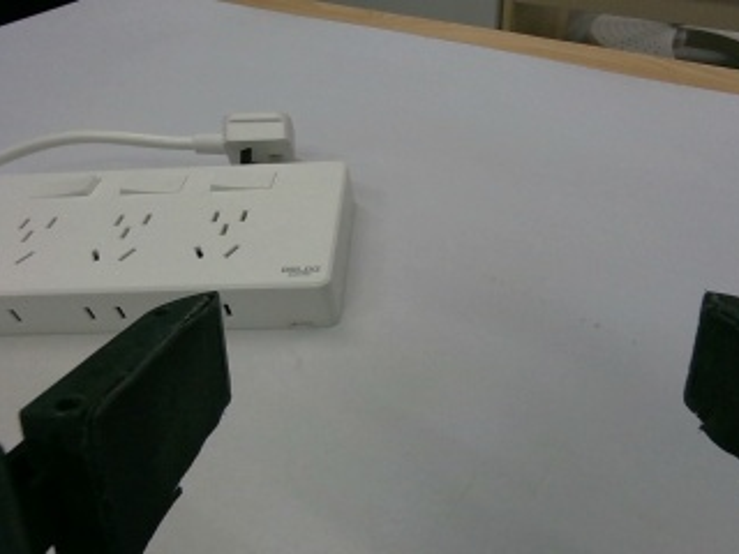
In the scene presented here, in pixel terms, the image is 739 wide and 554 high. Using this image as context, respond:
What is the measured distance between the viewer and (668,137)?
28.1cm

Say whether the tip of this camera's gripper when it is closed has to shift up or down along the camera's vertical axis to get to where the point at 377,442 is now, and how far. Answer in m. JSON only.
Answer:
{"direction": "down", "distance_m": 0.048}

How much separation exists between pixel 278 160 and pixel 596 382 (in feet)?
0.644

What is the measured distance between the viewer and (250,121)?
10.43 inches

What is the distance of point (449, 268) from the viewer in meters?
0.223

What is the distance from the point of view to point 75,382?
0.218 feet

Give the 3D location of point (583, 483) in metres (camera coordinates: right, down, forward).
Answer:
(0.066, 0.064, 0.149)

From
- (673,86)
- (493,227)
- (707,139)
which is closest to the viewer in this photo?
(493,227)

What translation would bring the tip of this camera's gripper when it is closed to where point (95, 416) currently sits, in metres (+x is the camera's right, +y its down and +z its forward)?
(-0.050, 0.010, -0.051)

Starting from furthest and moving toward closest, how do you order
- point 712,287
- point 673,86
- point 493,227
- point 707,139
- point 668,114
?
point 673,86 > point 668,114 > point 707,139 > point 493,227 > point 712,287

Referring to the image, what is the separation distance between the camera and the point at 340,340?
200 millimetres

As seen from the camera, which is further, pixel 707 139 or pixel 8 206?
pixel 707 139

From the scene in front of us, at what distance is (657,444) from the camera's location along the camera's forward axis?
0.154 meters

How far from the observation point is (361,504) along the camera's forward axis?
153mm

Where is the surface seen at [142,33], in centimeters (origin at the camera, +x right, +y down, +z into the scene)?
(-21.2, -22.8, 48.6)

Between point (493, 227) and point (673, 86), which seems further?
point (673, 86)

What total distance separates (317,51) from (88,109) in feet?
0.577

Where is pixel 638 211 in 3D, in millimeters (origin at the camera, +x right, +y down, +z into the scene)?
(133, -33, 237)

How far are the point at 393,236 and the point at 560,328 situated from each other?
9.0 cm

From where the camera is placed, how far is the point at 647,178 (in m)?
0.255

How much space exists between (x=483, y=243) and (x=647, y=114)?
165 mm

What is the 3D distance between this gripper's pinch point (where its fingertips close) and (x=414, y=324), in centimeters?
9.1

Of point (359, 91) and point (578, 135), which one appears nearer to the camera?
point (578, 135)

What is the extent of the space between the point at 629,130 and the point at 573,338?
17.1cm

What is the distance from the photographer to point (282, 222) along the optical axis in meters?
0.219

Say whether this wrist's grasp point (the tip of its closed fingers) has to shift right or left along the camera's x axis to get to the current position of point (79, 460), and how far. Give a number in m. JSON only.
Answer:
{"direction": "left", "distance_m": 0.051}

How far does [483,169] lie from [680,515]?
0.190 meters
